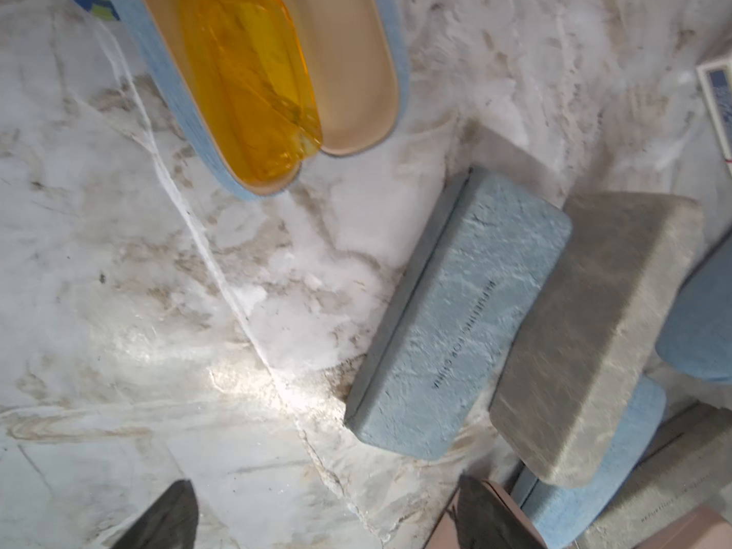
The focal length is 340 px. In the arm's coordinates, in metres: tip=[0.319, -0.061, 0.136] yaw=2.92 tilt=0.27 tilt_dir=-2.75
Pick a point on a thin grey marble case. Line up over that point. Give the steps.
Thin grey marble case: pixel (596, 327)
Going straight down, the gripper lands at: (281, 320)
Gap right in the image ≈ 0.171 m
Gap up in the image ≈ 0.003 m
Image right, in the arm's axes = (cos(yaw), sin(yaw)) = (cos(2.92), sin(2.92)) = (-0.976, 0.220)
Image up, in the arm's axes = (-sin(yaw), cos(yaw)) = (-0.220, -0.976)
Move = gap right · image right + gap up · image up = 0.171 · (-0.976, 0.220) + 0.003 · (-0.220, -0.976) = (-0.168, 0.035) m
Goal = tip + move = (0.319, -0.061) + (-0.168, 0.035) = (0.151, -0.026) m
Length of the move = √((-0.168)² + 0.035²) = 0.172 m
Lined up already (within 0.02 m)? 0.172 ≥ 0.02, so no
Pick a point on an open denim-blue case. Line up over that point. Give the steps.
Open denim-blue case: pixel (256, 93)
Going straight down, the gripper lands at: (281, 320)
Gap right in the image ≈ -0.009 m
Gap up in the image ≈ 0.113 m
Image right, in the arm's axes = (cos(yaw), sin(yaw)) = (cos(2.92), sin(2.92)) = (-0.976, 0.220)
Image up, in the arm's axes = (-sin(yaw), cos(yaw)) = (-0.220, -0.976)
Move = gap right · image right + gap up · image up = -0.009 · (-0.976, 0.220) + 0.113 · (-0.220, -0.976) = (-0.016, -0.112) m
Goal = tip + move = (0.319, -0.061) + (-0.016, -0.112) = (0.303, -0.173) m
Length of the move = √((-0.016)² + (-0.112)²) = 0.113 m
Lined up already (within 0.02 m)? 0.113 ≥ 0.02, so no
